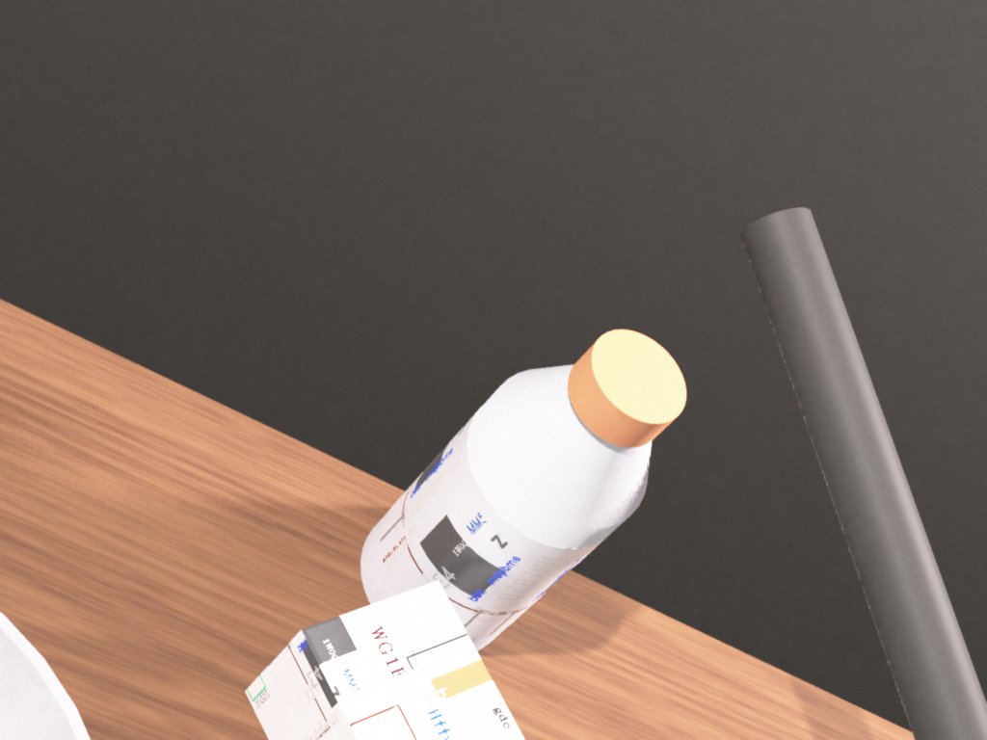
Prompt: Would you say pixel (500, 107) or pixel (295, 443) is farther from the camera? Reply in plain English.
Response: Comparing pixel (500, 107) with pixel (295, 443), the object at greater depth is pixel (500, 107).

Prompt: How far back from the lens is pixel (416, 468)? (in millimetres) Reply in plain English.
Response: Relative to the camera, pixel (416, 468) sits at a depth of 1091 millimetres.

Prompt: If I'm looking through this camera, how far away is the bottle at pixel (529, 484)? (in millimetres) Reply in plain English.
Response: The depth of the bottle at pixel (529, 484) is 491 millimetres.

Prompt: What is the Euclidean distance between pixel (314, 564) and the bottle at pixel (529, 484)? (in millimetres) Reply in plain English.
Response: Measured point to point, pixel (314, 564) and the bottle at pixel (529, 484) are 96 millimetres apart.

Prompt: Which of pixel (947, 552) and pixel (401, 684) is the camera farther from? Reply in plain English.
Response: Of the pair pixel (947, 552) and pixel (401, 684), the one farther out is pixel (947, 552).

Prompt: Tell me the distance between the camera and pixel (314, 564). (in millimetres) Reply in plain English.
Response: The depth at pixel (314, 564) is 555 millimetres.

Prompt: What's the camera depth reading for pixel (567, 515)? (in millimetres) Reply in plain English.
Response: Pixel (567, 515) appears at a camera distance of 494 millimetres.

